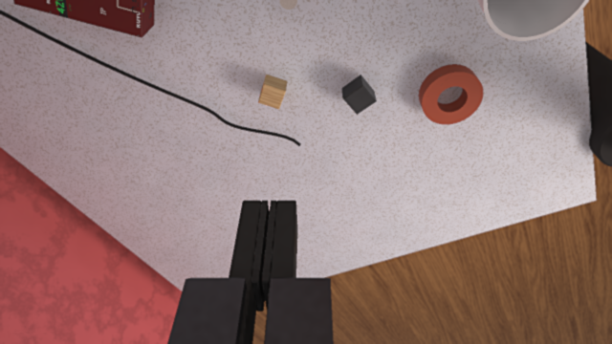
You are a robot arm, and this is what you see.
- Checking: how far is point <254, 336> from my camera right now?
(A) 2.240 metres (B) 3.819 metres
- (A) 2.240 metres
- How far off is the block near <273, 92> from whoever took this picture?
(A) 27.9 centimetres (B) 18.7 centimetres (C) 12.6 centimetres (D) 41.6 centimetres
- (D) 41.6 centimetres
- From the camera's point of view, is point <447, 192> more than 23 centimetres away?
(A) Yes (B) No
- (A) Yes
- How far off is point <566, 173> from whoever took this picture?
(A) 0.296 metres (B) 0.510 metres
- (B) 0.510 metres
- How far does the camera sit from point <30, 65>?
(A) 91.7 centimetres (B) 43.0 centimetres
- (B) 43.0 centimetres
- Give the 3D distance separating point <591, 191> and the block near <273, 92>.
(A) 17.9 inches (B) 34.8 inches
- (A) 17.9 inches
